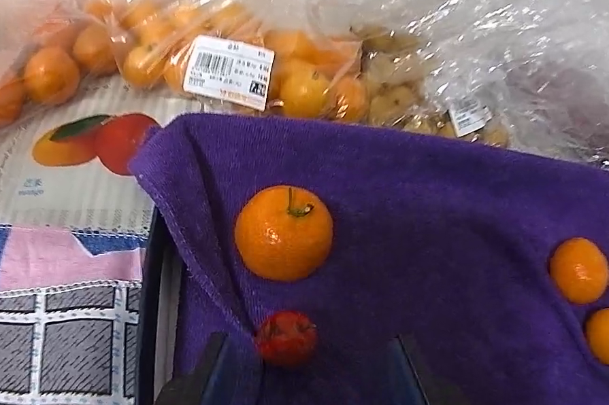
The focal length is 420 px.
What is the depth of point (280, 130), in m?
0.206
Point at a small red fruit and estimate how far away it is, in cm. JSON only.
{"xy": [286, 338], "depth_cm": 16.3}
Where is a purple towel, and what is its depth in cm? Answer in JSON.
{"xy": [449, 234], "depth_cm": 23.2}
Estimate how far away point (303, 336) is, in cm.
16.5
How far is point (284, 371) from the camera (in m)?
0.173
